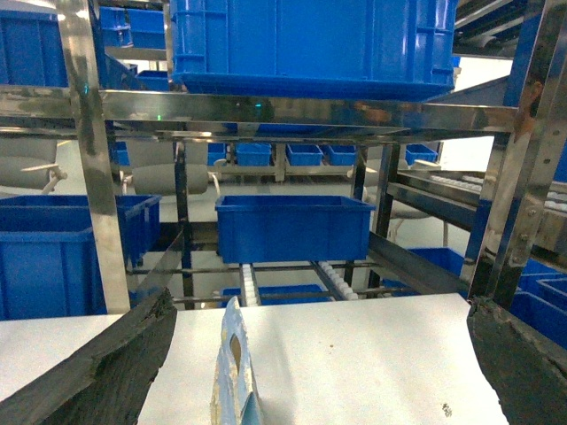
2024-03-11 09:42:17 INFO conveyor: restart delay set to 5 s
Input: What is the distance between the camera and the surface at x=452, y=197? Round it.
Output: About 40 inches.
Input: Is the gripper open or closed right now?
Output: The gripper is open, with its two dark fingers spread wide apart.
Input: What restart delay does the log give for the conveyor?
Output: The log gives a restart delay of 5 seconds.
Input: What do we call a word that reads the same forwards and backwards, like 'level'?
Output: A word that reads the same in both directions is called a palindrome.
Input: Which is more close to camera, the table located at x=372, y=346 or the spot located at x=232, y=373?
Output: The spot located at x=232, y=373 is closest.
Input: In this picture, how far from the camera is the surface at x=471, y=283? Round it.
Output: It's roughly 28 inches from the lens.
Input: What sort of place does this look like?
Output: A warehouse or industrial storage area
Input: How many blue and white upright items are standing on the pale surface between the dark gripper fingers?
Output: One
